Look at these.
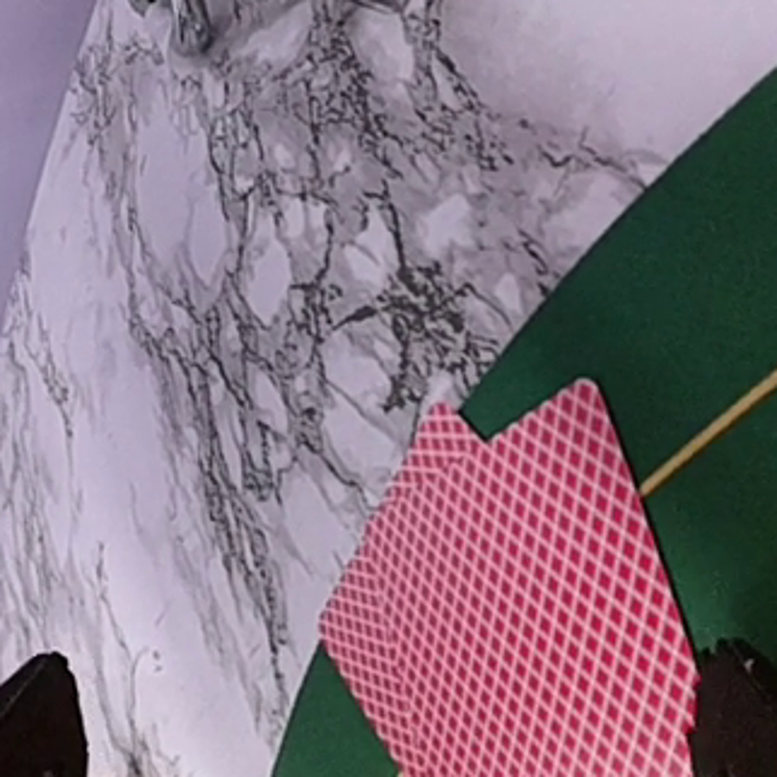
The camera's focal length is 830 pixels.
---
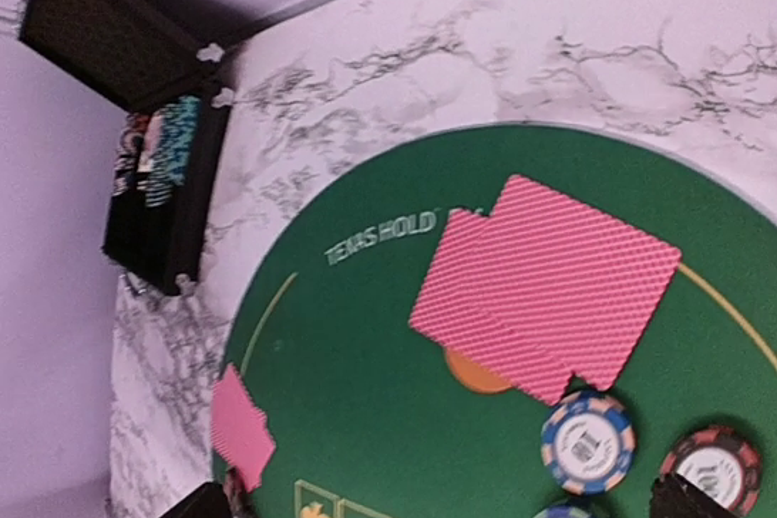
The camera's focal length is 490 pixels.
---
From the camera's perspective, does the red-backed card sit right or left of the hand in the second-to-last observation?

Right

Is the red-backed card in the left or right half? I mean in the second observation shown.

Right

